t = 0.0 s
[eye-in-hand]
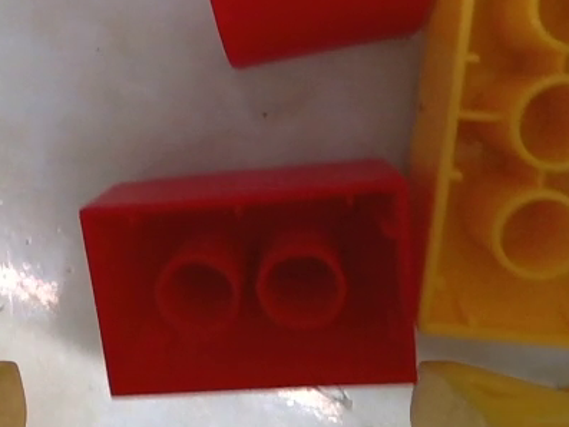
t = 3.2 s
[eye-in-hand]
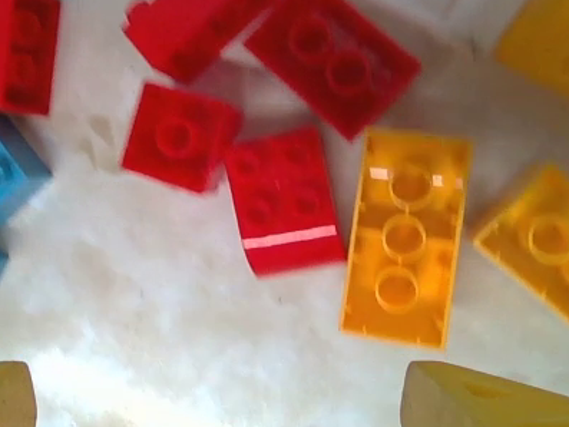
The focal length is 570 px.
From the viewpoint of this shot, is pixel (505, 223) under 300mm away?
yes
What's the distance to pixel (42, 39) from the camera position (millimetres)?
205mm
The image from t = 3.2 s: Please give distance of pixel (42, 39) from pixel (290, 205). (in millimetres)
117mm
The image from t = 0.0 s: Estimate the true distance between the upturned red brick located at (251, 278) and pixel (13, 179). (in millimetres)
51mm
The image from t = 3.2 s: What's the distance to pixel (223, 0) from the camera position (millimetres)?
170mm
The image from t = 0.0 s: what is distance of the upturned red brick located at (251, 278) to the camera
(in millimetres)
94mm
